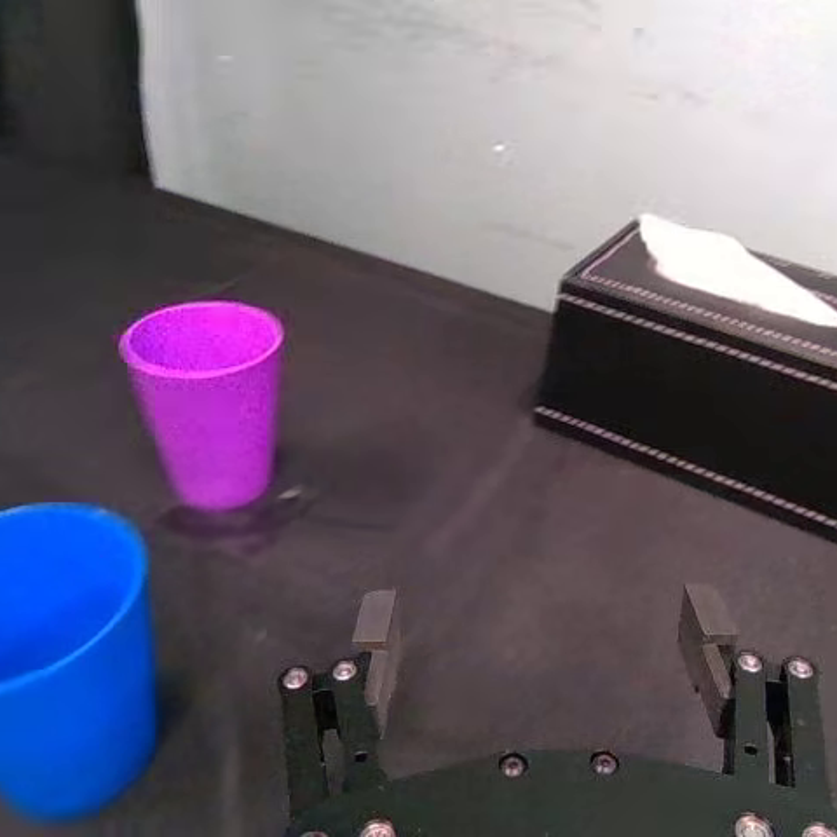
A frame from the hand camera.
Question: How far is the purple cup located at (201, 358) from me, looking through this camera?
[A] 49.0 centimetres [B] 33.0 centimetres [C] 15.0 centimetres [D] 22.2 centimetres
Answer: B

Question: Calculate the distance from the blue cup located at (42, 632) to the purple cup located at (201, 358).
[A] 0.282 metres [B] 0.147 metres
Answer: B

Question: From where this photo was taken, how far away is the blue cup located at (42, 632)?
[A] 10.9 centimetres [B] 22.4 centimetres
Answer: B

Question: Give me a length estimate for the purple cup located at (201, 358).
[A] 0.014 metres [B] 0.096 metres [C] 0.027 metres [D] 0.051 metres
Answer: B

